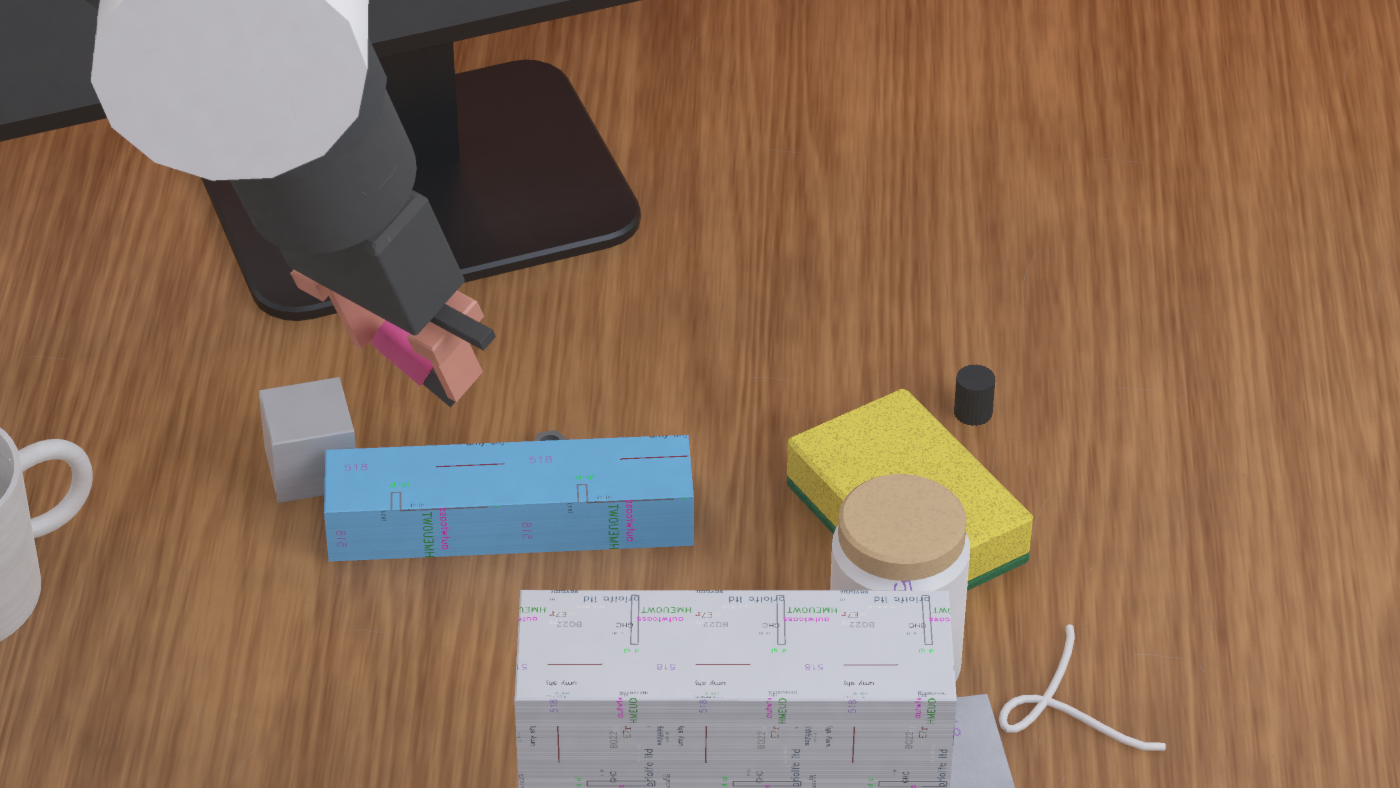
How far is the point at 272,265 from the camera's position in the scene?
1.920 meters

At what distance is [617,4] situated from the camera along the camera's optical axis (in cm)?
194.1

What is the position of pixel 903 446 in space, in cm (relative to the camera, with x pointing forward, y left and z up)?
(178.4, -10.2, -2.6)

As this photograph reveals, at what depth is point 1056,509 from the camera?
5.897ft

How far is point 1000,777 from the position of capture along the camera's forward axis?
1.630 metres

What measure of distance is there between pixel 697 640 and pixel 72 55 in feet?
1.897

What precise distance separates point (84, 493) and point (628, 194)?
374mm

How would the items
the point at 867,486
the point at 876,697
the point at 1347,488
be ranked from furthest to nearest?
1. the point at 1347,488
2. the point at 867,486
3. the point at 876,697

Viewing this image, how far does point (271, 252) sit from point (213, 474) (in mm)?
164

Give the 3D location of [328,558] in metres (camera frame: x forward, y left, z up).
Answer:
(1.766, 0.185, -0.082)

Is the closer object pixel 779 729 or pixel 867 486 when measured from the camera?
pixel 779 729

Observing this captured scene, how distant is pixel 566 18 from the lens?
2.101 meters

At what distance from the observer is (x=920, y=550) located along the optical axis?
1.629 metres

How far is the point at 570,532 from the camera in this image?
1765 millimetres

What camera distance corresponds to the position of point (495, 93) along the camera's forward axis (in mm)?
2031

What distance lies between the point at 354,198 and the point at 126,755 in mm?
410

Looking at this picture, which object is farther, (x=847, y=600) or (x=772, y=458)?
(x=772, y=458)
